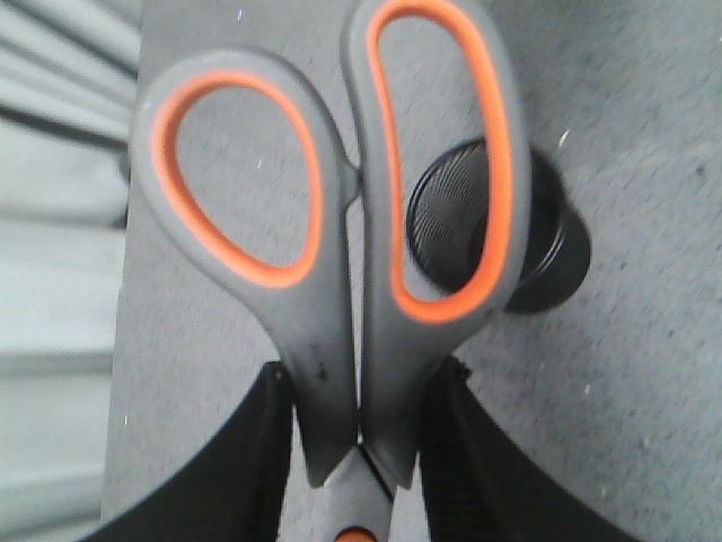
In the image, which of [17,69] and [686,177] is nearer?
[686,177]

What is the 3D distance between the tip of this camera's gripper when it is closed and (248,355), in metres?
0.387

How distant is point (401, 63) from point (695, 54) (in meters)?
0.218

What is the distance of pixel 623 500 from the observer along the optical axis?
32.0 cm

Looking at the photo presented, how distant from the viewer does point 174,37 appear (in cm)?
65.2

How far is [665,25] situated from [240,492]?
0.411 m

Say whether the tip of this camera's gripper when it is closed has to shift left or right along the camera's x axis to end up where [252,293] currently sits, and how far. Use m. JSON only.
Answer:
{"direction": "left", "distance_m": 0.020}

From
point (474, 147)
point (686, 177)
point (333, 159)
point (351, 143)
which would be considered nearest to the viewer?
point (333, 159)

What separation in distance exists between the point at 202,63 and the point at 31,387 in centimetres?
51.8

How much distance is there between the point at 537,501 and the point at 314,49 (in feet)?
1.702

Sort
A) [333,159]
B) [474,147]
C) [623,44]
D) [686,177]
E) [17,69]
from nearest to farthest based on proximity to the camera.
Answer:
[333,159] → [474,147] → [686,177] → [623,44] → [17,69]

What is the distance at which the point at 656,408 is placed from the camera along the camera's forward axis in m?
0.323

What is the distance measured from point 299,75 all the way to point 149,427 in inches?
19.83

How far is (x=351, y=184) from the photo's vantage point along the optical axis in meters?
0.105

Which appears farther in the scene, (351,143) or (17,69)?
(17,69)

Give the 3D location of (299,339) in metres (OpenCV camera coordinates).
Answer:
(-0.012, 0.017, 0.106)

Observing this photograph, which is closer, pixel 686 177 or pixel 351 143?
pixel 686 177

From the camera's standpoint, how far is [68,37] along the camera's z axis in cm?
61.8

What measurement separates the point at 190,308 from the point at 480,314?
0.469m

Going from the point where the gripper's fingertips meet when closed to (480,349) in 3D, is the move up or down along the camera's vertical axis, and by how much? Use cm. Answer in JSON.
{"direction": "down", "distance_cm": 3.6}

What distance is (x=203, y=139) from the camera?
58.4 centimetres

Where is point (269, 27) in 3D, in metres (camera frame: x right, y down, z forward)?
(-0.095, -0.226, 0.572)

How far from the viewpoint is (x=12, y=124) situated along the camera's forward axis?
22.06 inches

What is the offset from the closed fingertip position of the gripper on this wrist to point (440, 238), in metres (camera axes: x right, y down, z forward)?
(0.046, -0.039, 0.206)

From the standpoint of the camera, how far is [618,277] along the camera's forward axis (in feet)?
1.144

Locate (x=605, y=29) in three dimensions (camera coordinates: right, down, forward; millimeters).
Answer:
(171, -153, 394)

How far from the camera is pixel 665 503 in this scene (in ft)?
1.017
